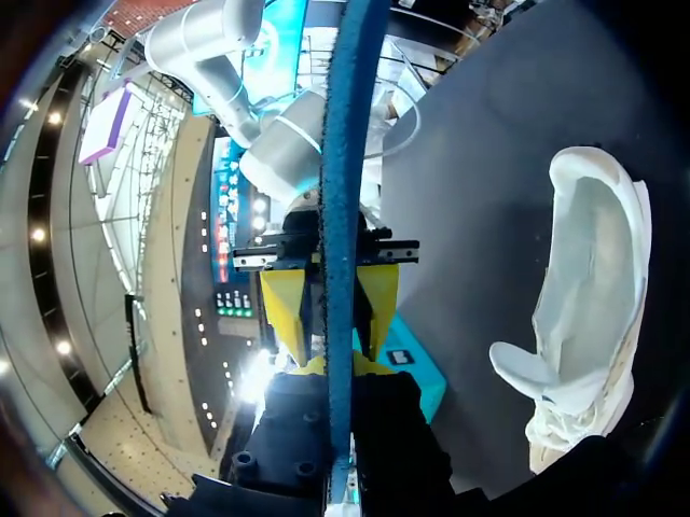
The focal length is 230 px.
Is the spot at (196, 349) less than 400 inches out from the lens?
yes
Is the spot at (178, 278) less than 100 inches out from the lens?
no
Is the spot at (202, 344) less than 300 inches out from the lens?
yes
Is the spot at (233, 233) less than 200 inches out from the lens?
no
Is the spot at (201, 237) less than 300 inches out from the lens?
yes
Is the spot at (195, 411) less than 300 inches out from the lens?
yes
